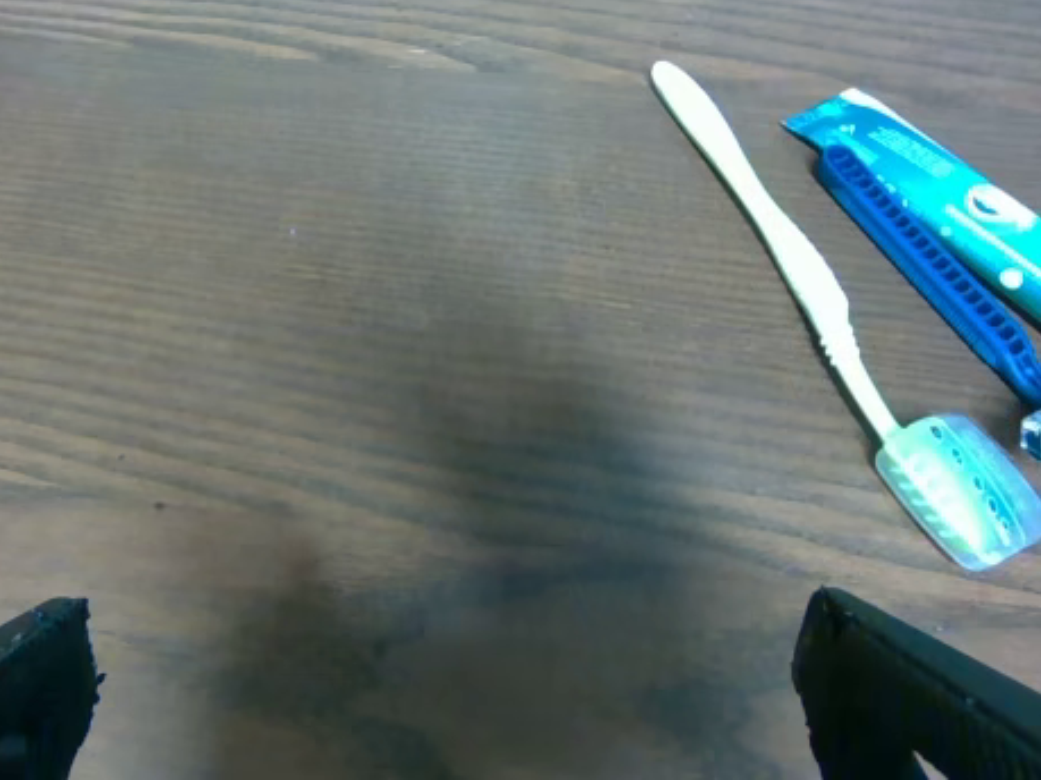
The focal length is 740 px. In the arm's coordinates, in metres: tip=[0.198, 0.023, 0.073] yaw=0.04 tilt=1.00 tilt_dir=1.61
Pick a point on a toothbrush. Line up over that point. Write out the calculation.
Toothbrush: at (965, 495)
Spot straight below the gripper: (425, 712)
Offset right in the picture ≈ 0.131 m
Offset up in the picture ≈ 0.046 m
Picture right, in the arm's axes = (cos(yaw), sin(yaw)) = (cos(0.04), sin(0.04)) = (0.999, 0.040)
Picture up, in the arm's axes = (-sin(yaw), cos(yaw)) = (-0.040, 0.999)
Move = offset right × picture right + offset up × picture up = 0.131 × (0.999, 0.040) + 0.046 × (-0.040, 0.999) = (0.129, 0.051) m
Target = tip + move = (0.198, 0.023) + (0.129, 0.051) = (0.327, 0.074) m
Distance to move = √(0.129² + 0.051²) = 0.139 m
Already lined up (within 0.02 m)? 0.139 ≥ 0.02, so no
